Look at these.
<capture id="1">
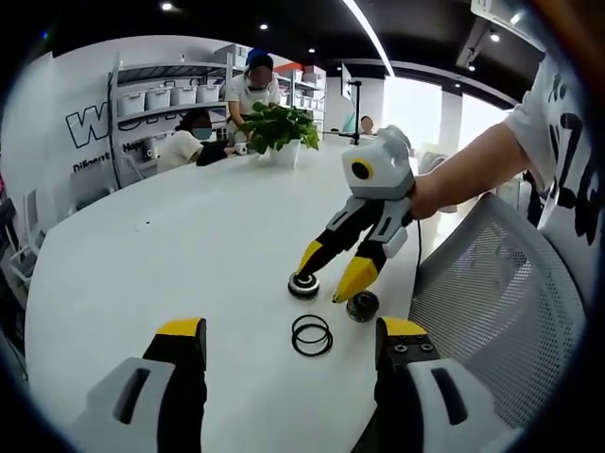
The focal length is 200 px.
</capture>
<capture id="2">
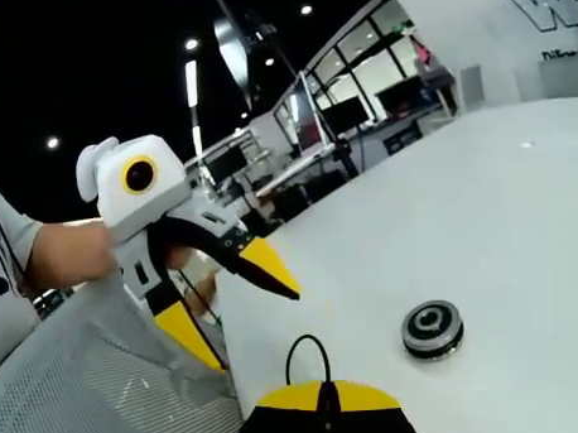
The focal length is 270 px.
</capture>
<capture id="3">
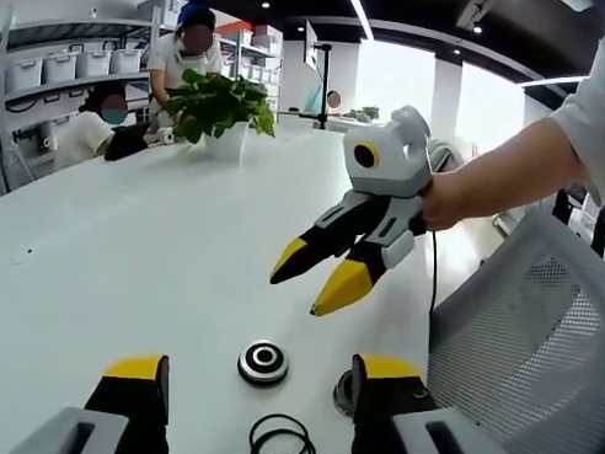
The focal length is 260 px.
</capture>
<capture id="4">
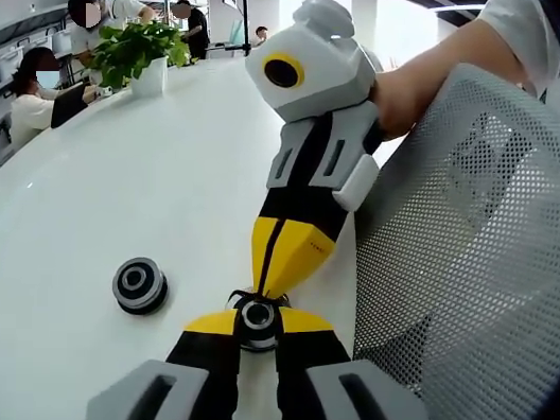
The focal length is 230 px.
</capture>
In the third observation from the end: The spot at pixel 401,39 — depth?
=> 255.7 centimeters
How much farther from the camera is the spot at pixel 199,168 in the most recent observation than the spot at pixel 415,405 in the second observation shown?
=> 15.1 centimeters
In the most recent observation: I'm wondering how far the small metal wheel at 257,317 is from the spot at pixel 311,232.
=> 6.2 centimeters
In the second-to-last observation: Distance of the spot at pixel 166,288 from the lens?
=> 27.0 centimeters
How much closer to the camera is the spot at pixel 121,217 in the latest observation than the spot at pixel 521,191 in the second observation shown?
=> 3.8 centimeters
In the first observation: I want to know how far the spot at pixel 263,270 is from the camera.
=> 30.9 centimeters
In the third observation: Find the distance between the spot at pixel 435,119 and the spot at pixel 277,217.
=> 519.0 centimeters
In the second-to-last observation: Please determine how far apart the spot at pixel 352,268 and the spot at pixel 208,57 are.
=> 150.4 centimeters
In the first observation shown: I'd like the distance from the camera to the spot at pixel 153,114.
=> 144.3 centimeters
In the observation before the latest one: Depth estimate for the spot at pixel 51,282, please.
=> 22.5 centimeters
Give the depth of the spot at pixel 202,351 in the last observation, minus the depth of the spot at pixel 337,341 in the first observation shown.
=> -14.0 centimeters
